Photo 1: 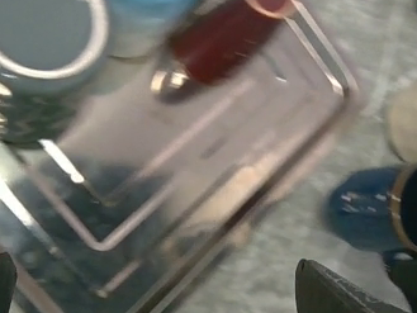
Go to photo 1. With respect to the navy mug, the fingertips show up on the left side of the frame.
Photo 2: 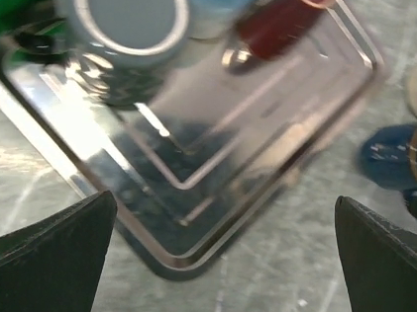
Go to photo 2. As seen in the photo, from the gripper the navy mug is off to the right.
